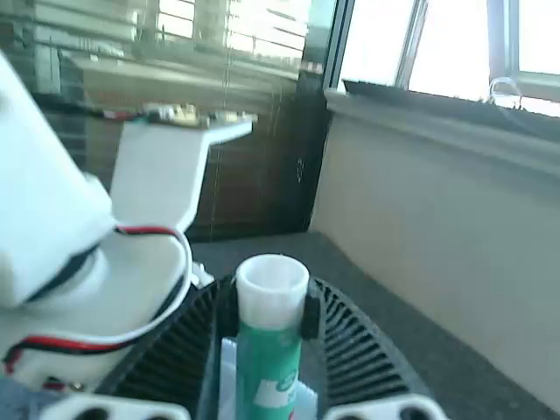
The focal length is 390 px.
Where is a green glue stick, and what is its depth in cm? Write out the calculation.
Pixel: (278, 346)
Endpoints: (237, 337), (300, 337)
Size in pixels = 300 - 237 = 63 px
True size: about 1.9 cm
Distance from the camera = focal length * true size / size in pixels = 390 * 1.9 / 63 = 11.8 cm
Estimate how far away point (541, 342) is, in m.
0.44
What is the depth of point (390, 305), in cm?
57.4
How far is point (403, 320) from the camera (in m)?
0.55
